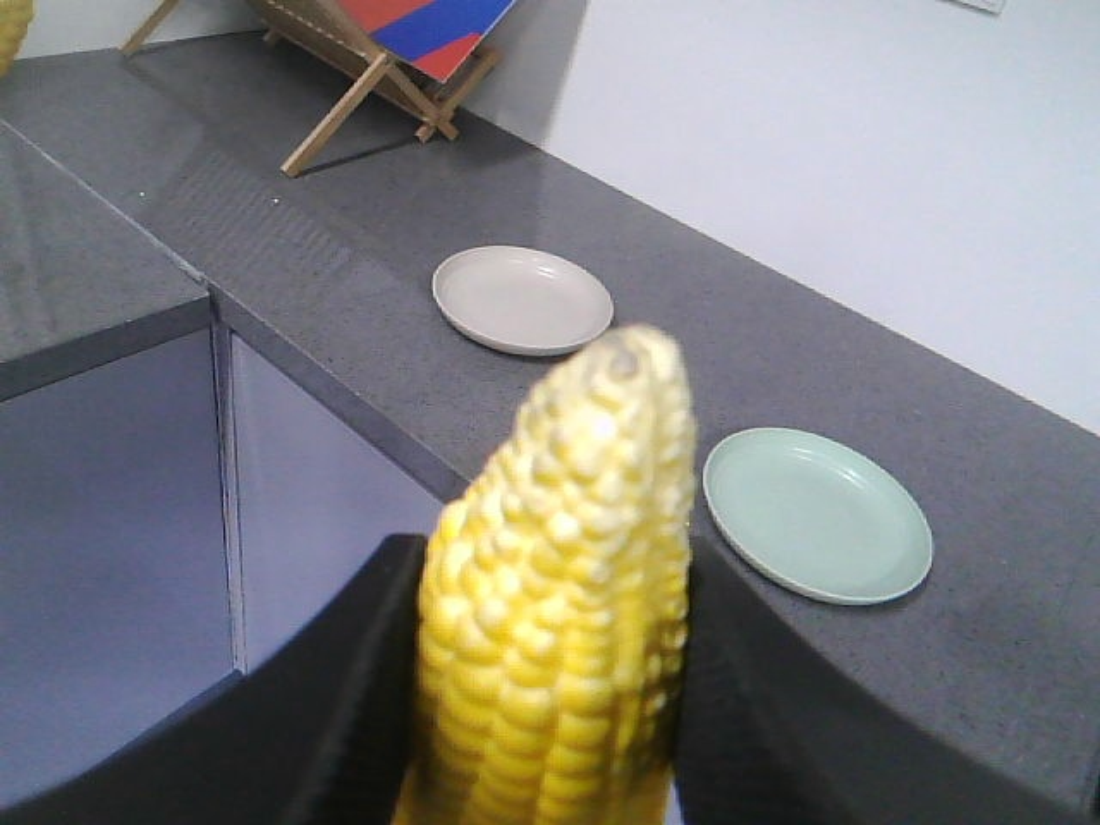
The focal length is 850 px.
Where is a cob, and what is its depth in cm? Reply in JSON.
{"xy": [552, 636], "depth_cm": 9.5}
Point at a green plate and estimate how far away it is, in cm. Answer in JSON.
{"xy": [803, 506], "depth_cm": 76.7}
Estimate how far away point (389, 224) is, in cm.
104.5
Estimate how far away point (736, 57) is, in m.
1.071
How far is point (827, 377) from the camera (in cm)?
95.4
